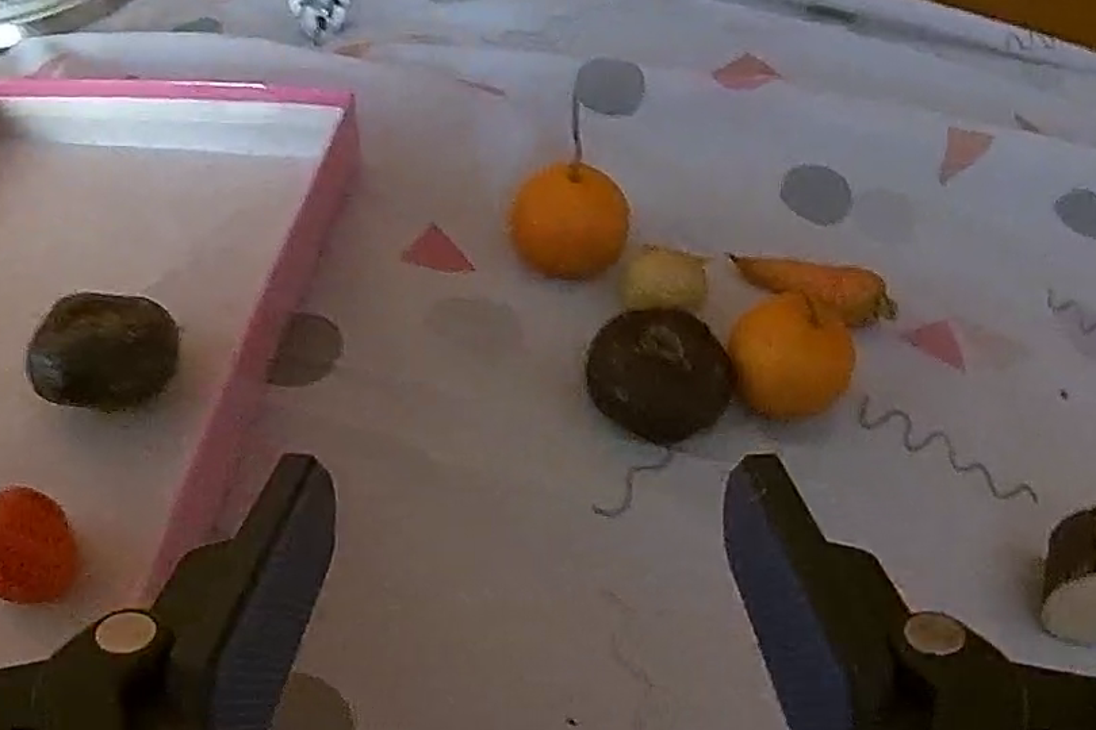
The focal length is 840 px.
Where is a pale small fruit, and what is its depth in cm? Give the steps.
Location: (663, 277)
Edge pixels: (622, 277), (708, 281)
Span in pixels = √((708 - 622)² + (281 - 277)²) = 86 px
Physical span ≈ 2.8 cm
Distance = focal length · physical span / span in pixels = 840 · 2.8 / 86 = 27.3 cm
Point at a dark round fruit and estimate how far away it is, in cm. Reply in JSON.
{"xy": [103, 349], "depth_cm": 20.6}
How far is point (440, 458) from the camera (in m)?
0.223
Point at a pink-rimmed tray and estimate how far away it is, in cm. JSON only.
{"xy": [301, 234], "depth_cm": 25.5}
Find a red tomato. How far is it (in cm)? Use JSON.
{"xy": [25, 545], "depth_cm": 16.4}
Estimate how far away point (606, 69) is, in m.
0.352
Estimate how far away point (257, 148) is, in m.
0.317
